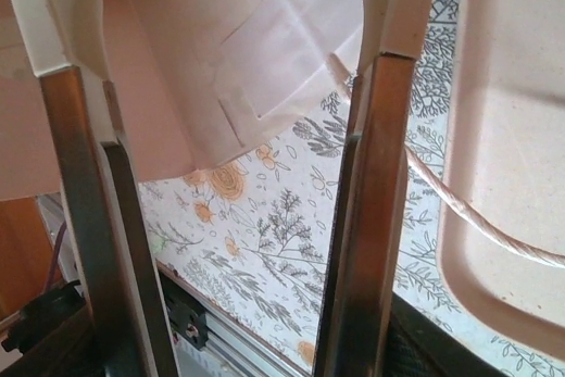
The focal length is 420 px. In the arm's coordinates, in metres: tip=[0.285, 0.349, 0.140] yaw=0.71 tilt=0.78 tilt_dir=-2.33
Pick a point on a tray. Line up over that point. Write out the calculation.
Tray: pixel (514, 124)
Spot straight below the gripper: (445, 131)
Offset right in the picture ≈ 0.020 m
Offset up in the picture ≈ 0.005 m
Picture right, in the arm's axes = (cos(yaw), sin(yaw)) = (cos(0.71), sin(0.71)) = (0.758, 0.652)
Picture up, in the arm's axes = (-sin(yaw), cos(yaw)) = (-0.652, 0.758)
Move = offset right × picture right + offset up × picture up = 0.020 × (0.758, 0.652) + 0.005 × (-0.652, 0.758) = (0.012, 0.017) m
New position = tip + move = (0.285, 0.349) + (0.012, 0.017) = (0.297, 0.366) m
Distance to move = √(0.012² + 0.017²) = 0.021 m
Already lined up (within 0.02 m)? 0.021 ≥ 0.02, so no
